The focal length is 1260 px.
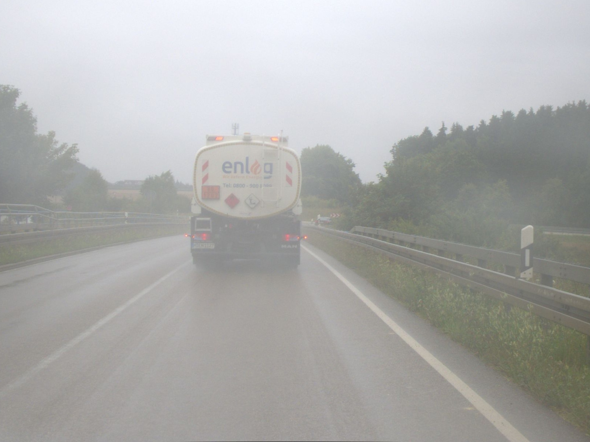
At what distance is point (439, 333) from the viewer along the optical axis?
14.6m

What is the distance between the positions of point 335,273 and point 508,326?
1488 centimetres

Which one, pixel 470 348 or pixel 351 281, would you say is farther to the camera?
pixel 351 281

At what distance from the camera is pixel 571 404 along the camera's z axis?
921 cm

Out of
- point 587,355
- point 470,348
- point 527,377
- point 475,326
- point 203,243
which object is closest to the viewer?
point 527,377

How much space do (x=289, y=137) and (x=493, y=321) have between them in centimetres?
1419

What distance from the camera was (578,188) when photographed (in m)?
13.2

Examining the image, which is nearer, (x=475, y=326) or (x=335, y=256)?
(x=475, y=326)

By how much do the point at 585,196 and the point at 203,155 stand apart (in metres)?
14.9

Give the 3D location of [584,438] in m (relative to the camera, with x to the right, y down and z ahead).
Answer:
(1.87, 1.40, 8.18)

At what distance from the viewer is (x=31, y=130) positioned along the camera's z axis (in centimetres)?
6057

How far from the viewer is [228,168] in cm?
2735

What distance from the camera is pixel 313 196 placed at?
90.2 feet

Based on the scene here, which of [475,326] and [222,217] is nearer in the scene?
[475,326]

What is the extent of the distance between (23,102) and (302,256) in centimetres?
3667

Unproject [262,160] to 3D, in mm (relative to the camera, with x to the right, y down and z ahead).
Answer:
(-707, -1298, 27317)

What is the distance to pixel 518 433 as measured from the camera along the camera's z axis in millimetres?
8296

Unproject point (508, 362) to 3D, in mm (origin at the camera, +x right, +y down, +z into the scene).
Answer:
(1965, 1298, 11647)

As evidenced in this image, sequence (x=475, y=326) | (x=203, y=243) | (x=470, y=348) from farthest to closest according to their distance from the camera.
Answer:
1. (x=203, y=243)
2. (x=475, y=326)
3. (x=470, y=348)

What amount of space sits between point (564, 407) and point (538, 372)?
1.11 m

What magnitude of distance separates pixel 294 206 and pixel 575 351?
15.9 metres

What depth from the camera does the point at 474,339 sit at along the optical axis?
13.4 m

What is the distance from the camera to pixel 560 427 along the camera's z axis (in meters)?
8.59
